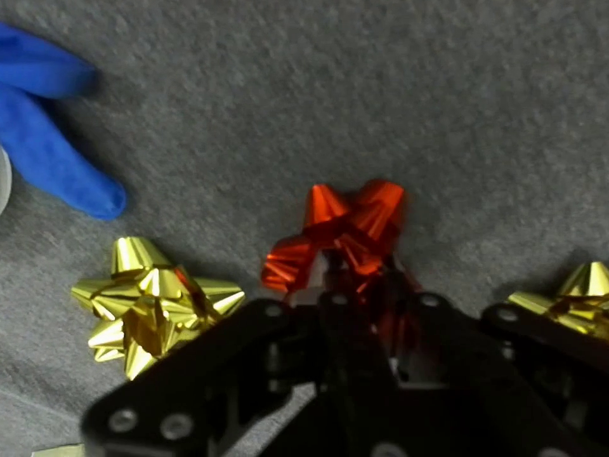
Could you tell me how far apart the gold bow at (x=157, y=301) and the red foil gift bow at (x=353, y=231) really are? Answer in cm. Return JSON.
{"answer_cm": 8.0}

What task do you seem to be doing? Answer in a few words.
Picking up a red gift bow

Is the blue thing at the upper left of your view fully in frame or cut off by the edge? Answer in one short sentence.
It is cut off by the left edge of the view.

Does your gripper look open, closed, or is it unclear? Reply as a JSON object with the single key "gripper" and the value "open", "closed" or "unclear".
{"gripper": "unclear"}

